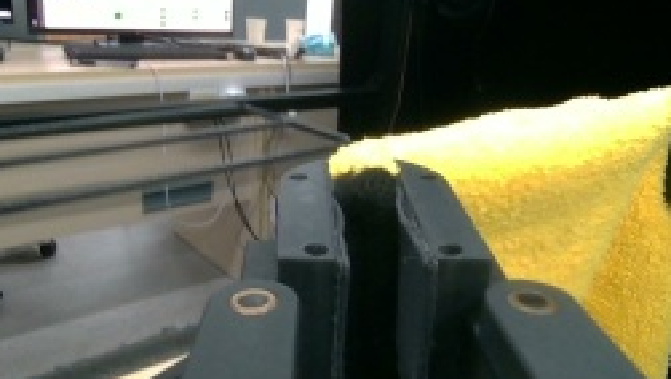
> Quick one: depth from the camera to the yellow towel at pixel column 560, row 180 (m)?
0.13 m.
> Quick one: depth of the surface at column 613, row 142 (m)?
0.15 m.
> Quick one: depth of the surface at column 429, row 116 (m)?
1.58 m.
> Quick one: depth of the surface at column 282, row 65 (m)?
1.65 m.
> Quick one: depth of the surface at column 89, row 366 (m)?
1.42 m.
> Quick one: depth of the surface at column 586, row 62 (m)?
1.31 m.
